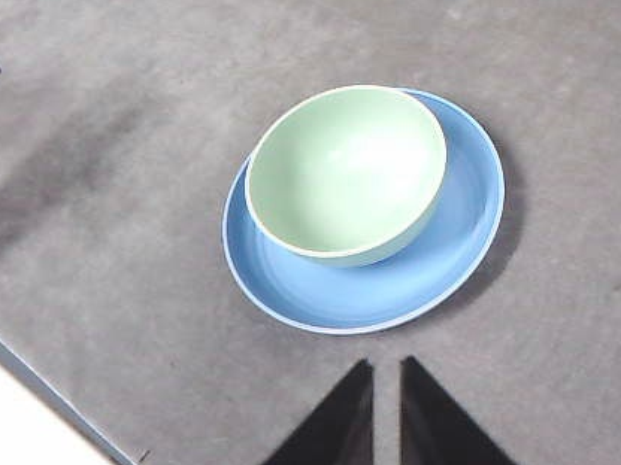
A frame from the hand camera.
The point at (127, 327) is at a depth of 49.6 centimeters.
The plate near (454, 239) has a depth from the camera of 44.2 centimeters.
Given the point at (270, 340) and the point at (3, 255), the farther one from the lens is the point at (3, 255).
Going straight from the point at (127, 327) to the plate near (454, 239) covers 23.9 centimeters.
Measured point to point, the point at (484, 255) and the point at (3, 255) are 38.3 centimeters apart.
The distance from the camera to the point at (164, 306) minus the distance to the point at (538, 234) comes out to 6.5 centimeters.
